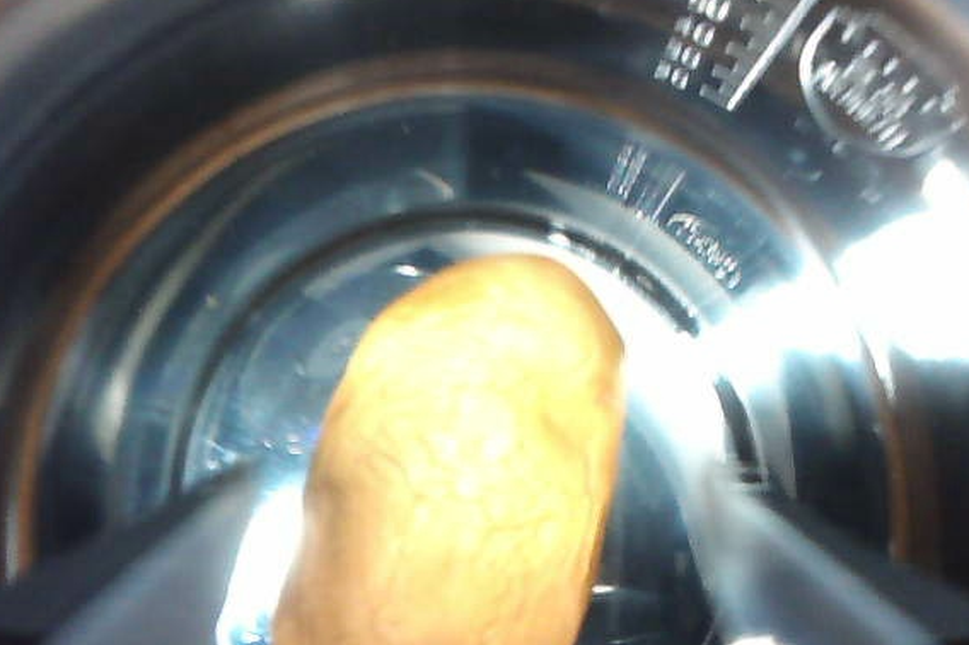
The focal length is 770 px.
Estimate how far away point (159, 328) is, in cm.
17.1
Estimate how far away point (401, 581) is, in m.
0.102
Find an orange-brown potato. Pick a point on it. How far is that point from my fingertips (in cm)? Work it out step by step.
Where the fingertips would meet: pixel (481, 476), depth ≈ 13.4 cm
Orange-brown potato: pixel (469, 451), depth ≈ 10.5 cm
Forward = object depth - fingertip depth = 10.5 - 13.4 = -2.9 cm
Right of the fingertips ≈ -0.2 cm
Down from the fingertips ≈ -0.9 cm
Straight-line distance = sqrt(forward^2 + right^2 + down^2) = sqrt((-2.9)^2 + (-0.2)^2 + (-0.9)^2) = 3.0 cm
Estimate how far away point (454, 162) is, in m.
0.178
